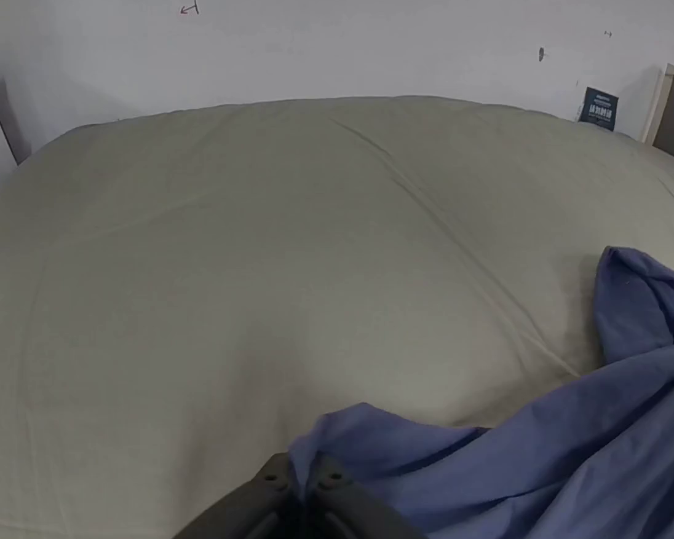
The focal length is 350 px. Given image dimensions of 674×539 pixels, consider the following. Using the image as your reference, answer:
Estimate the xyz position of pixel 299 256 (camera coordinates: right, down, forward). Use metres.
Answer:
(-0.035, -0.012, 0.326)

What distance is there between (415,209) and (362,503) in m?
0.36

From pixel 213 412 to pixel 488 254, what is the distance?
0.29 m

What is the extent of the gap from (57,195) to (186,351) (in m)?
0.45

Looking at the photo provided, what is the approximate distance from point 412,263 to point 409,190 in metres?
0.14

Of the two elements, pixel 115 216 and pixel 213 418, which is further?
pixel 115 216

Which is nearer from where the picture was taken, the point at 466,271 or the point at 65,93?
the point at 466,271

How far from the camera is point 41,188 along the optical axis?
0.47 meters

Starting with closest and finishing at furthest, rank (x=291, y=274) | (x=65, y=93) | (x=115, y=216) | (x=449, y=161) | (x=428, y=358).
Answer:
(x=428, y=358) < (x=291, y=274) < (x=115, y=216) < (x=449, y=161) < (x=65, y=93)

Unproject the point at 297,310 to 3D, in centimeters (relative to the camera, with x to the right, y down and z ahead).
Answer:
(-3.2, 3.3, 27.7)

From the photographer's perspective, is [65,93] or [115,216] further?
[65,93]

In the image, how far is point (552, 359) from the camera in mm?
246

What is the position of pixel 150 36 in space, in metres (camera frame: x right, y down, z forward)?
(-0.460, -0.629, 0.699)

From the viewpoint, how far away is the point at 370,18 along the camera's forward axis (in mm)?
760

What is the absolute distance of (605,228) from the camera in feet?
1.32

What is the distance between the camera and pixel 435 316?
0.28m

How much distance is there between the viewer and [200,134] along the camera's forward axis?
1.943 feet

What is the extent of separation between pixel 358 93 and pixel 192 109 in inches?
17.82

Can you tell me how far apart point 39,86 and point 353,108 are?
915 mm

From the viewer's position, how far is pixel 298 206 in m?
0.39

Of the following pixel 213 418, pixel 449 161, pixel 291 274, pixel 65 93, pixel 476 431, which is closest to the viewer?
pixel 476 431

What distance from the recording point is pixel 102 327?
256 millimetres

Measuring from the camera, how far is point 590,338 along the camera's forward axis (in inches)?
10.29
